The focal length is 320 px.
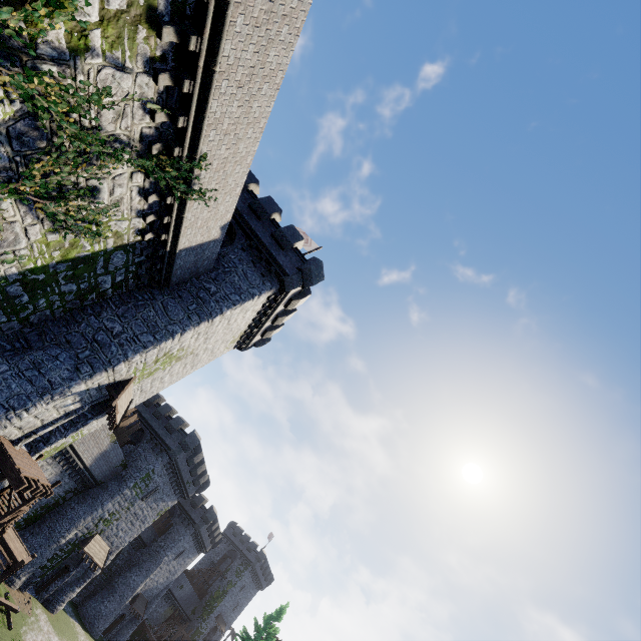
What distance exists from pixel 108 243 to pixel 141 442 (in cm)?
3059

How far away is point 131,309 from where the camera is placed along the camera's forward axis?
585 inches

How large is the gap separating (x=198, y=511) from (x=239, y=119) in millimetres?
53471

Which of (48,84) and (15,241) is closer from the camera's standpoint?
(48,84)

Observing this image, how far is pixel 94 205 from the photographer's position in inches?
372

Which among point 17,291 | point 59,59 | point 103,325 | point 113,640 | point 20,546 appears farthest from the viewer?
point 113,640

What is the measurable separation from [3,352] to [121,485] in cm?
2570

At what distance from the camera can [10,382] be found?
1135 centimetres

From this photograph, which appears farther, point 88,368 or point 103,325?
point 103,325

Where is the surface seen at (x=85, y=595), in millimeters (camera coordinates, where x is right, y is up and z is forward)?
(-28854, -33776, 39375)

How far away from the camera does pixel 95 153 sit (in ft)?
26.9

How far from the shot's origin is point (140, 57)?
7.39 m

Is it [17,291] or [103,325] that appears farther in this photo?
[103,325]

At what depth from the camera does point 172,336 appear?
15328 millimetres

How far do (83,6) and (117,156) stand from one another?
10.4 feet

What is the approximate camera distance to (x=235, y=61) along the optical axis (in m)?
8.41

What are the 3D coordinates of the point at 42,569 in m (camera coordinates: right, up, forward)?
(-24.19, -21.66, 27.89)

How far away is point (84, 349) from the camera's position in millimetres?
13250

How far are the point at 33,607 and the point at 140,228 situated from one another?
119ft

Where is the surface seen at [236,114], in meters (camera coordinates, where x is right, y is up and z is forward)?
(-2.58, 6.35, 9.89)

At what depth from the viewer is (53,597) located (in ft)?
98.8

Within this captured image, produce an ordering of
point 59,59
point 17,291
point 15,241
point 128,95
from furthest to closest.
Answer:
point 17,291 → point 15,241 → point 128,95 → point 59,59

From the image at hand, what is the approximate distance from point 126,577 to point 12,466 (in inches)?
1674
